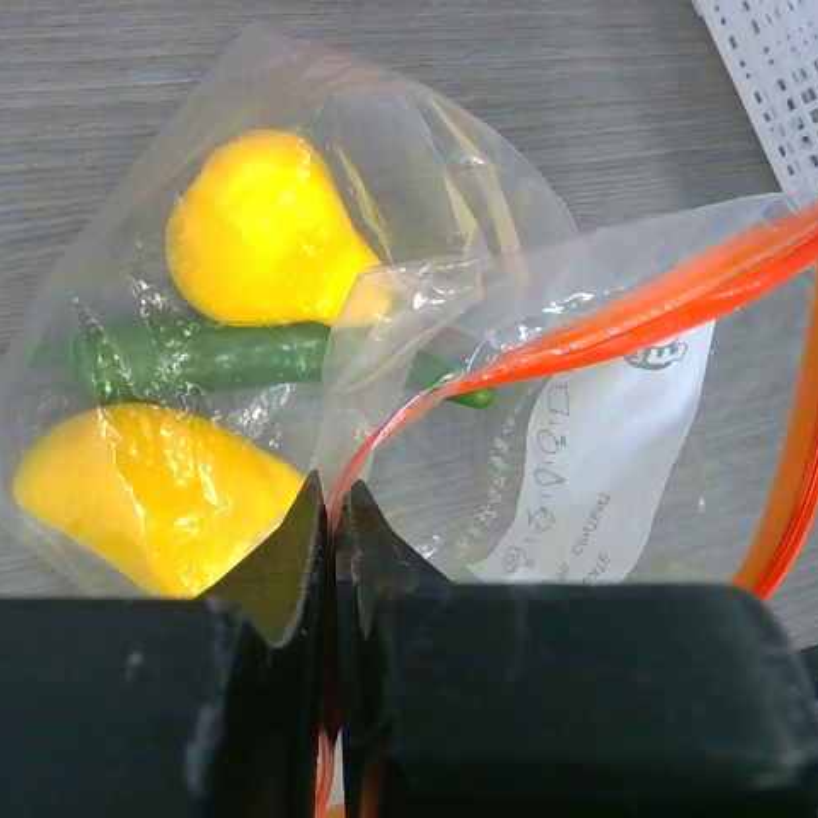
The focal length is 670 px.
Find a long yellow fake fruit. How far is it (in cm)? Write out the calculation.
Pixel: (152, 486)
Edges: (106, 560), (199, 417)
Size in the image = sqrt((199 - 106)^2 + (560 - 417)^2) = 171 px
Physical size ≈ 6.2 cm
Distance = focal length * physical size / size in the image = 670 * 6.2 / 171 = 24.3 cm
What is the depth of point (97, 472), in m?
0.239
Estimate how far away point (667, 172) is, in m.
0.353
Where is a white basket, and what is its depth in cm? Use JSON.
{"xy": [812, 63], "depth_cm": 30.8}
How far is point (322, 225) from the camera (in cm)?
24.3
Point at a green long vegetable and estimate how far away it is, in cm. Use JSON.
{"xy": [149, 358], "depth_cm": 26.0}
